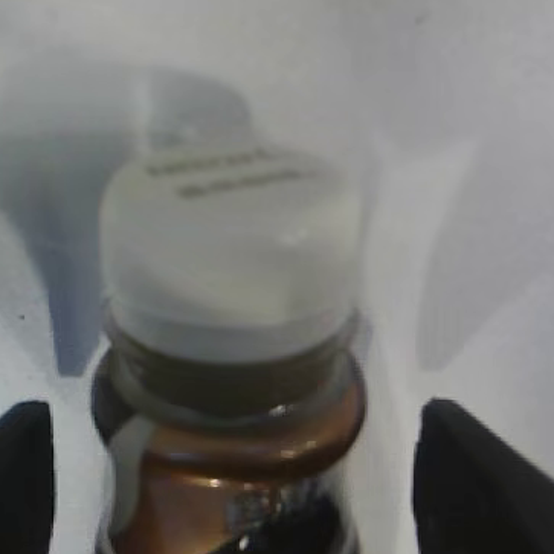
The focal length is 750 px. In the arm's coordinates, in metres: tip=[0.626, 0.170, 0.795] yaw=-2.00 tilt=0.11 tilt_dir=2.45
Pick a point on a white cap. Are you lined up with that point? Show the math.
White cap: at (231, 243)
Going straight down, the gripper lands at: (235, 455)
Gap right in the picture ≈ -0.001 m
Gap up in the picture ≈ 0.046 m
Picture right, in the arm's axes = (cos(yaw), sin(yaw)) = (cos(-2.00), sin(-2.00)) = (-0.416, -0.909)
Picture up, in the arm's axes = (-sin(yaw), cos(yaw)) = (0.909, -0.416)
Move = gap right × picture right + gap up × picture up = -0.001 × (-0.416, -0.909) + 0.046 × (0.909, -0.416) = (0.042, -0.018) m
Goal = tip + move = (0.626, 0.170) + (0.042, -0.018) = (0.668, 0.152) m
Length of the move = √(0.042² + (-0.018)²) = 0.046 m
Lined up (within 0.02 m)? 0.046 ≥ 0.02, so no
